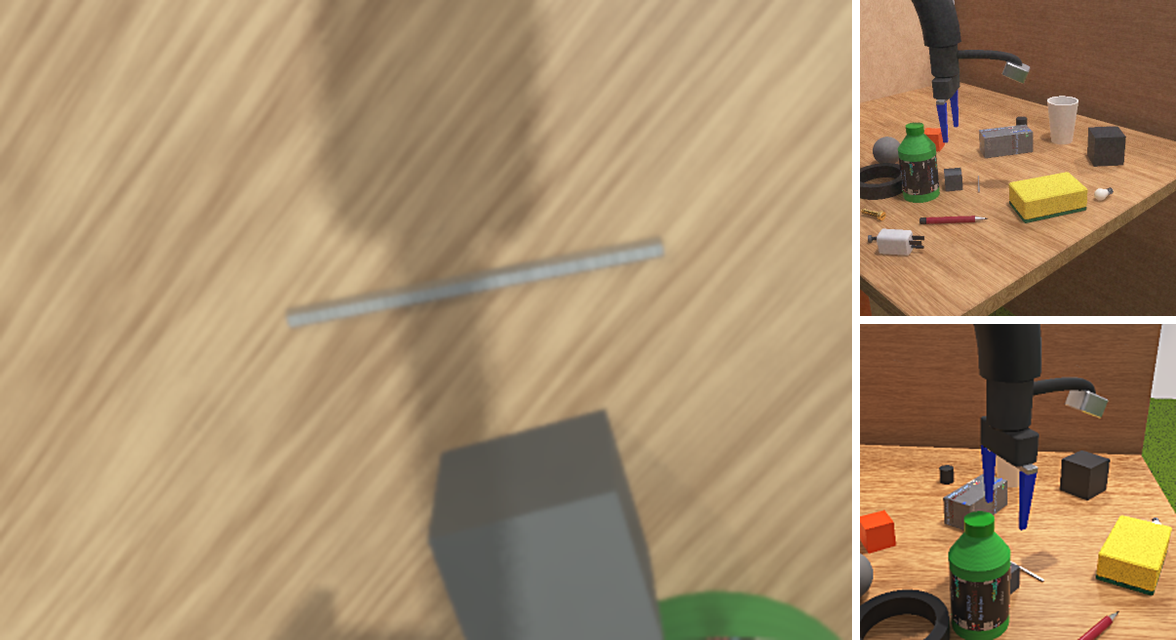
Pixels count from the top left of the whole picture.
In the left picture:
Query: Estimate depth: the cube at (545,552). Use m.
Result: 0.194
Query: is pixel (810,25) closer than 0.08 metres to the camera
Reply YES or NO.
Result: NO
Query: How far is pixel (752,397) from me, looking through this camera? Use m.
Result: 0.215
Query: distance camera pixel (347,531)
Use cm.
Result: 23.1
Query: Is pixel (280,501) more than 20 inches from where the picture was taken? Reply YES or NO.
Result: NO
